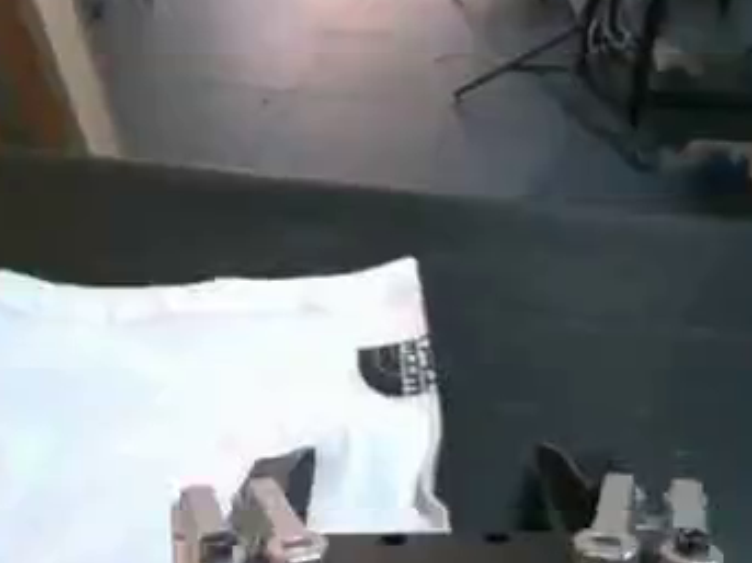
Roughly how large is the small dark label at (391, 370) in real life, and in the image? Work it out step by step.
True span ≈ 2.6 cm
Edges: (362, 377), (433, 362)
Span in pixels = √((433 - 362)² + (377 - 362)²) = 73 px
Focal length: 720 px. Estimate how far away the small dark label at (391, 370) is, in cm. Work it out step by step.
Depth = focal length × true span / span in pixels = 720 × 2.6 / 73 = 25.6 cm
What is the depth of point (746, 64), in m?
2.567
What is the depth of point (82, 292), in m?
0.287
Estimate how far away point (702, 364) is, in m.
0.258
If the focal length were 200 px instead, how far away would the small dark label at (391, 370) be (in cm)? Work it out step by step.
Depth = focal length × true span / span in pixels = 200 × 2.6 / 73 = 7.1 cm
